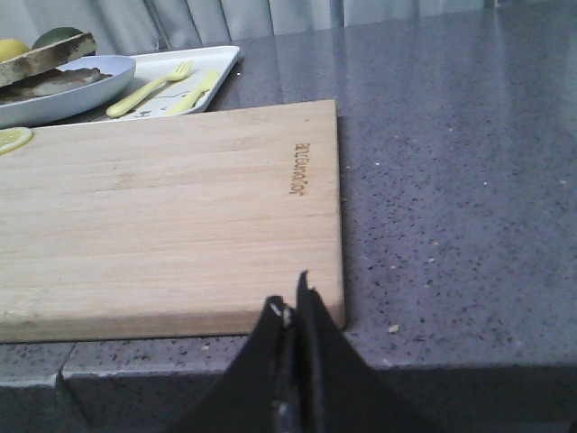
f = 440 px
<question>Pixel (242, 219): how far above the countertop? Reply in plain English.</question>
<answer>It's 16 mm up.</answer>
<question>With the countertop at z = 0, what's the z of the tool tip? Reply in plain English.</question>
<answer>The drop is 57 mm.</answer>
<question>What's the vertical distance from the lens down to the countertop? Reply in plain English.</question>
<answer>The camera is at 147 mm.</answer>
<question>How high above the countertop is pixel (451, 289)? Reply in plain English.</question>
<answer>Its height is 0 mm.</answer>
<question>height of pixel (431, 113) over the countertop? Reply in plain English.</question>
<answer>It's 0 mm up.</answer>
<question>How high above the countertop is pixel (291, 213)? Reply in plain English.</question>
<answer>Its height is 16 mm.</answer>
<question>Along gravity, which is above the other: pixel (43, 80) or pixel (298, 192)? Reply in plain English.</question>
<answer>It's pixel (43, 80).</answer>
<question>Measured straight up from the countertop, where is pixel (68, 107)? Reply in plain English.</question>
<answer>It's 22 mm up.</answer>
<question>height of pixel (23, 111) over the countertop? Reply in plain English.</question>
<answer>Its height is 30 mm.</answer>
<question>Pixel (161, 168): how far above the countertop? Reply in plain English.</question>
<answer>It's 15 mm up.</answer>
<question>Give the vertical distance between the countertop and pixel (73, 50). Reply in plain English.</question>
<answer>It's 65 mm up.</answer>
